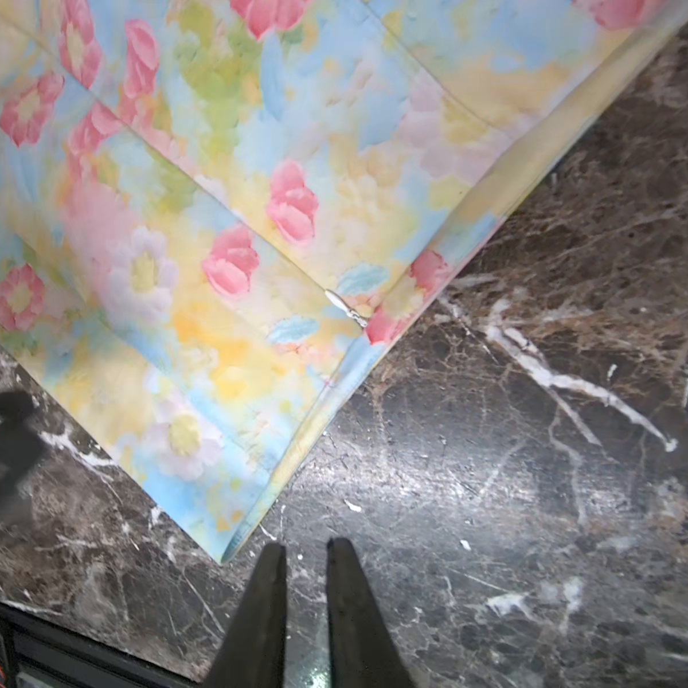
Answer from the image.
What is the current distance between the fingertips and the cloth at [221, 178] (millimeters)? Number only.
166
